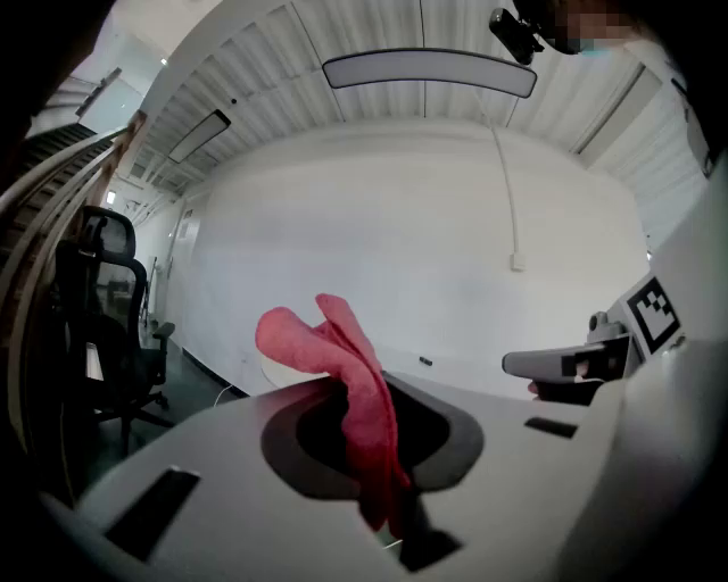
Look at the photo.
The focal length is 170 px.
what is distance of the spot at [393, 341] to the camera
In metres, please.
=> ~0.906 m
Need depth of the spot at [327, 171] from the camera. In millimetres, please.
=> ~1161 mm
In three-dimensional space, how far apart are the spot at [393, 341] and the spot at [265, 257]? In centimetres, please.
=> ~110.3 cm
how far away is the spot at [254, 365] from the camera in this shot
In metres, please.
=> ~1.122 m
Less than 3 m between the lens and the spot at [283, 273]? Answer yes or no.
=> Yes
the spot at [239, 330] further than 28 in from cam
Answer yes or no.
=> Yes
